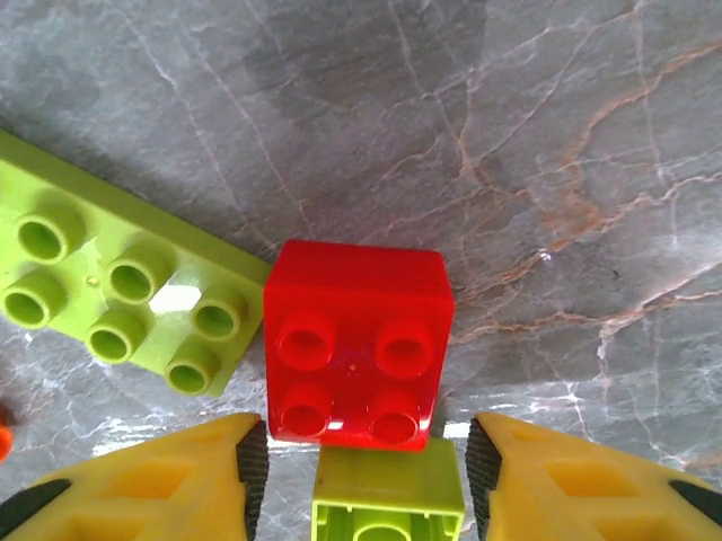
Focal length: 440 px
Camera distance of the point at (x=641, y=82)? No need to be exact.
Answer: 73 millimetres
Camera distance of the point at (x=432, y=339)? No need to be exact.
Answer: 74 millimetres
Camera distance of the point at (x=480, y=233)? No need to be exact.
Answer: 86 millimetres
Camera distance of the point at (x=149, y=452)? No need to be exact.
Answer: 72 millimetres
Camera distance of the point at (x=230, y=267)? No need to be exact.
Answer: 82 millimetres
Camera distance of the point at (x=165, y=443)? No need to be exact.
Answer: 75 millimetres
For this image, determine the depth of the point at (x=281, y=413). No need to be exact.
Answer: 79 millimetres
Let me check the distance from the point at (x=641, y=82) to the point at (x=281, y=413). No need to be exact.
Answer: 84 millimetres
